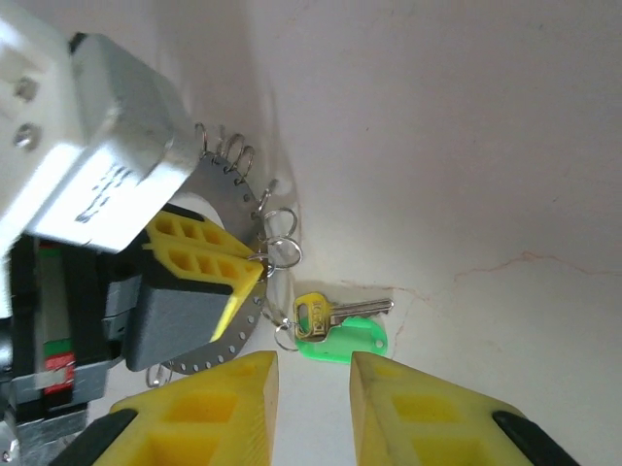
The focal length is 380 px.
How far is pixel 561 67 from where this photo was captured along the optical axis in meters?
0.147

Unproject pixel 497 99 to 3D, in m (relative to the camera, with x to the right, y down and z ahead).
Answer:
(0.078, -0.056, 0.158)

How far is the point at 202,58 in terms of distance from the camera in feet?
0.778

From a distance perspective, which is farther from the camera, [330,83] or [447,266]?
[330,83]

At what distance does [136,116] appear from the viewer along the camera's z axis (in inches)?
3.32

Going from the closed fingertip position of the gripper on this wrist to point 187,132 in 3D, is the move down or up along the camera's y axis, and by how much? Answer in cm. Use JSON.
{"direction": "up", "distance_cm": 5.9}

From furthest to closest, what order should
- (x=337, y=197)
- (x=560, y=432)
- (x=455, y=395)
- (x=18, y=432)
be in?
1. (x=337, y=197)
2. (x=560, y=432)
3. (x=18, y=432)
4. (x=455, y=395)

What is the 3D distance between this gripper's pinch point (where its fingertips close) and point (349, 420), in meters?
0.113

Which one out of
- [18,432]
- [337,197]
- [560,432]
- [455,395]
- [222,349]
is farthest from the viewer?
[222,349]

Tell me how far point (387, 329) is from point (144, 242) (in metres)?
0.113

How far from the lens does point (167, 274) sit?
0.139 metres

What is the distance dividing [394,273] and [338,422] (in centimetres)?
8.2

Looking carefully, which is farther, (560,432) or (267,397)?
(560,432)

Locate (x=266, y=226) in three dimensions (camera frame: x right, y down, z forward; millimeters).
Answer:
(-23, -3, 212)

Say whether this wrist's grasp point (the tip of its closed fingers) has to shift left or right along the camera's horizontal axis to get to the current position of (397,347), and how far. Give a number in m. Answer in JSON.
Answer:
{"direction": "right", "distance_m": 0.040}

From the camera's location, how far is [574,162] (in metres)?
0.145

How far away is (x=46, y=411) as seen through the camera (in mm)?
108

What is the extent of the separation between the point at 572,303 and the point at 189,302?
0.479 feet

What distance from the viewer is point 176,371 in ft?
0.786

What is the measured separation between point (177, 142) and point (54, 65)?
29 mm

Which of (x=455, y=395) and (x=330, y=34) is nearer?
(x=455, y=395)

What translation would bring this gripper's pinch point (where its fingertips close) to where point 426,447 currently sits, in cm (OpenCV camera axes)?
(1.7, 0.0, -3.4)

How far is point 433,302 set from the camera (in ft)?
0.556

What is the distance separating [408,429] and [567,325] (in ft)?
0.392

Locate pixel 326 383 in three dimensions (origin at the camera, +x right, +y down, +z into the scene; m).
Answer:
(0.009, 0.077, 0.194)

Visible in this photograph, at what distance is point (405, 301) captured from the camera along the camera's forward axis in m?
0.175

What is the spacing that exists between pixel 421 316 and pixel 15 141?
15.7cm
